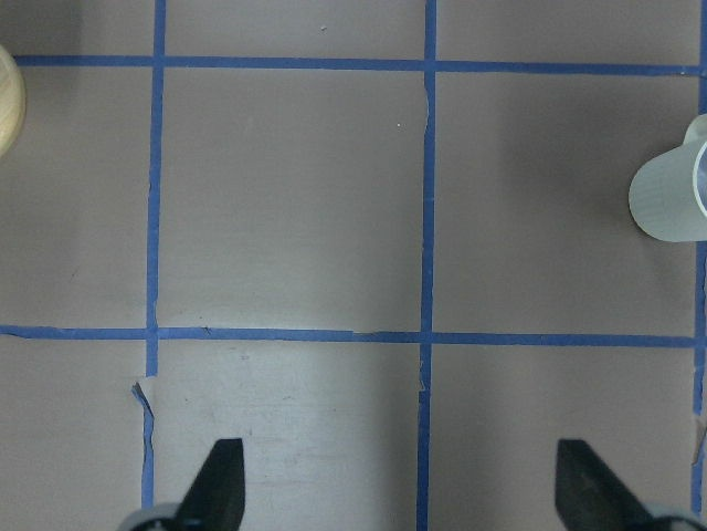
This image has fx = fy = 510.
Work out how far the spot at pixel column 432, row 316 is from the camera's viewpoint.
That's 0.450 m.
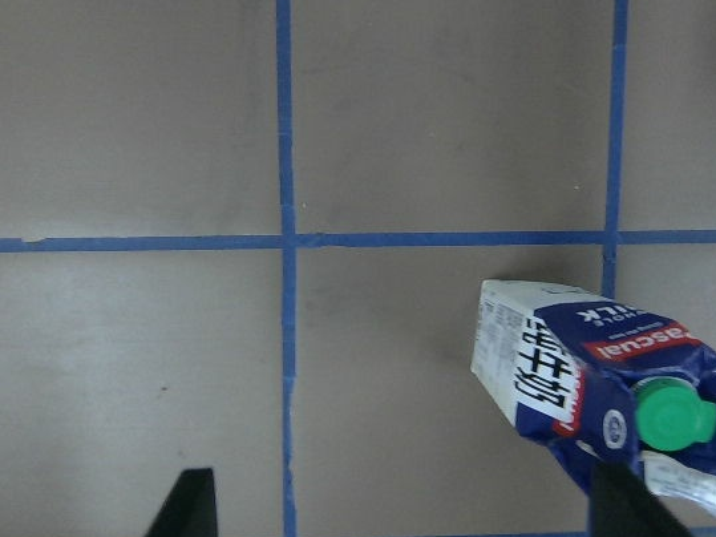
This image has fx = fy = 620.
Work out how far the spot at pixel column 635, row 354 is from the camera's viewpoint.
That's 0.293 m.
